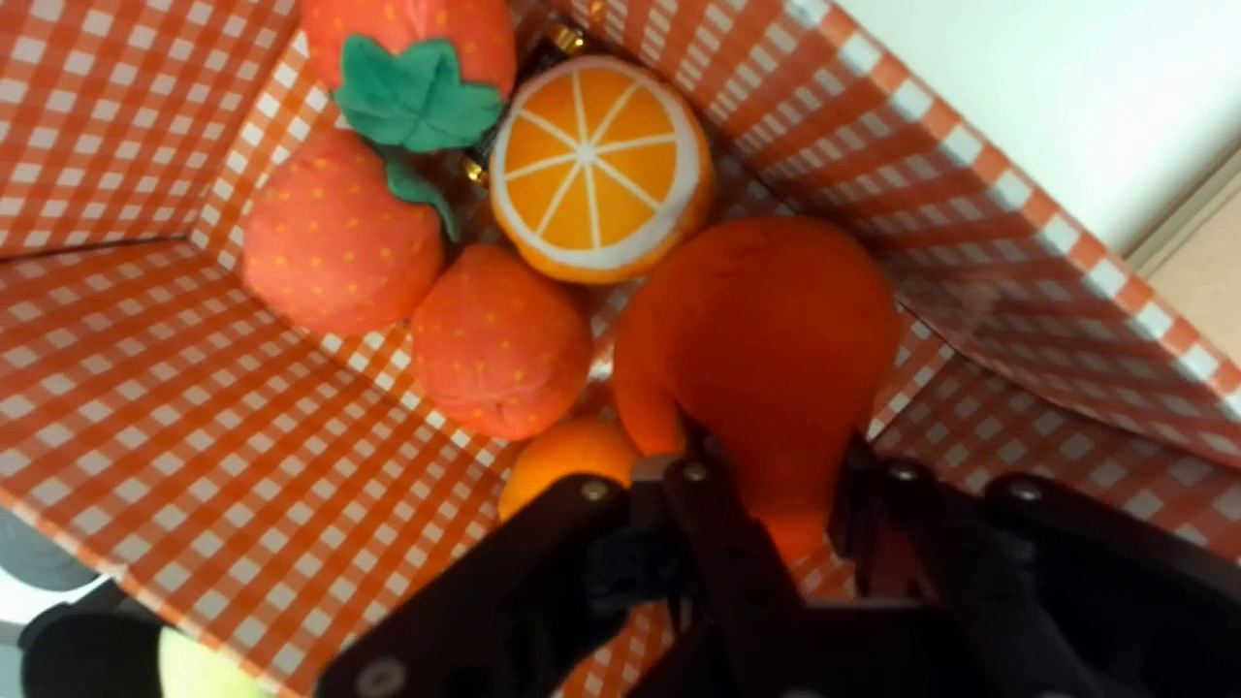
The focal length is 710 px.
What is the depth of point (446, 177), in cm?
20.9
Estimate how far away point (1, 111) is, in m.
0.158
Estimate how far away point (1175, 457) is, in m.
0.143
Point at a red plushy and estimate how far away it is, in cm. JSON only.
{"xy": [766, 320], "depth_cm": 13.7}
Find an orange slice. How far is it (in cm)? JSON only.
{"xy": [591, 165], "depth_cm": 16.6}
